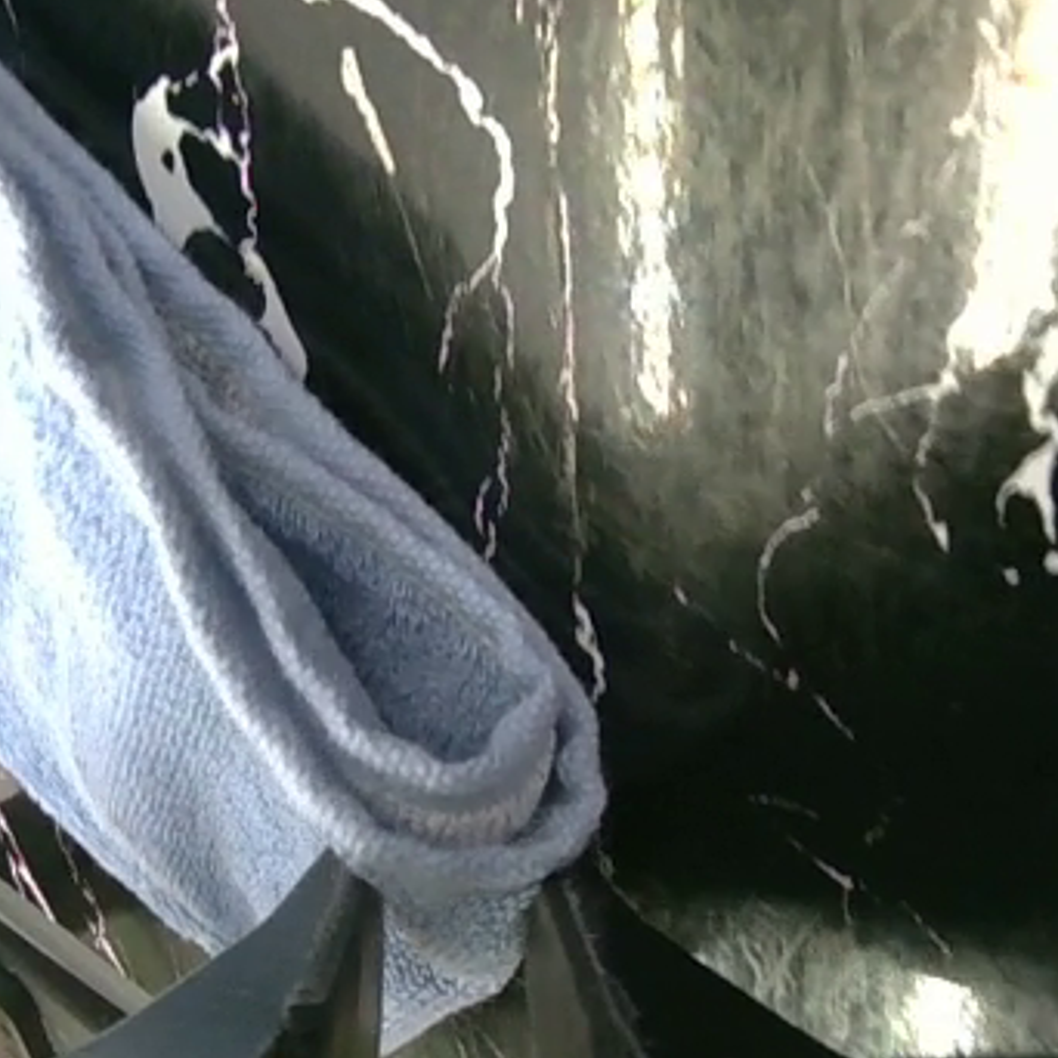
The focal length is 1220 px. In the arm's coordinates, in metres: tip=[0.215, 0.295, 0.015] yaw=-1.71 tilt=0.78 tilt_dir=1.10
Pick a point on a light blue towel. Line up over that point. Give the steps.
Light blue towel: at (205, 626)
Where the gripper would land: (455, 851)
Offset right in the image ≈ -0.024 m
Offset up in the image ≈ 0.030 m
Image right, in the arm's axes = (cos(yaw), sin(yaw)) = (cos(-1.71), sin(-1.71)) = (-0.139, -0.990)
Image up, in the arm's axes = (-sin(yaw), cos(yaw)) = (0.990, -0.139)
Move = offset right · image right + offset up · image up = -0.024 · (-0.139, -0.990) + 0.030 · (0.990, -0.139) = (0.033, 0.020) m
New position = tip + move = (0.215, 0.295) + (0.033, 0.020) = (0.248, 0.315) m
Distance to move = √(0.033² + 0.020²) = 0.039 m
Lined up to begin with (within 0.02 m)? 0.039 ≥ 0.02, so no
